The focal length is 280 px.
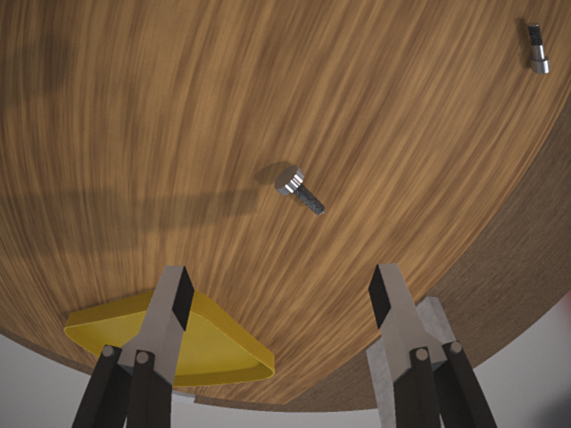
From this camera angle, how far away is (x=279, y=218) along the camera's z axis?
0.194 m

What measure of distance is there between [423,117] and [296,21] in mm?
94

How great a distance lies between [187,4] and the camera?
108 mm

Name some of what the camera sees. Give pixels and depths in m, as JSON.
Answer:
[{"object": "bolt", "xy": [292, 183], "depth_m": 0.156}, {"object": "tray", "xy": [198, 343], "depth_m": 0.303}]

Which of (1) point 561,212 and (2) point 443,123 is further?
(1) point 561,212

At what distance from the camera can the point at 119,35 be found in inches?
4.40

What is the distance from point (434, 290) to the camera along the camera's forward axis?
69.95 inches

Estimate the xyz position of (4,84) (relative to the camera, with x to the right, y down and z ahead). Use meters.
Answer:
(-0.200, -0.093, 0.110)

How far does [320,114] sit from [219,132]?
0.059 meters

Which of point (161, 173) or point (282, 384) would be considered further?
point (282, 384)

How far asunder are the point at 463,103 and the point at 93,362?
2.101ft

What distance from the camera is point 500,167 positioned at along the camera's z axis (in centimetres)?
17.3

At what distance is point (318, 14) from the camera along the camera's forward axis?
11.5 centimetres

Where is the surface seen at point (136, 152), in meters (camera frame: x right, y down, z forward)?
(-0.094, -0.039, 0.157)

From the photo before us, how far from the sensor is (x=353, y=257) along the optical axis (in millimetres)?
222

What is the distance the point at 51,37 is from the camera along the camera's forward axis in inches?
4.01

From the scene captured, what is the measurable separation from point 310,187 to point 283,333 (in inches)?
7.57

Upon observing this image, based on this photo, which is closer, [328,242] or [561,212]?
[328,242]
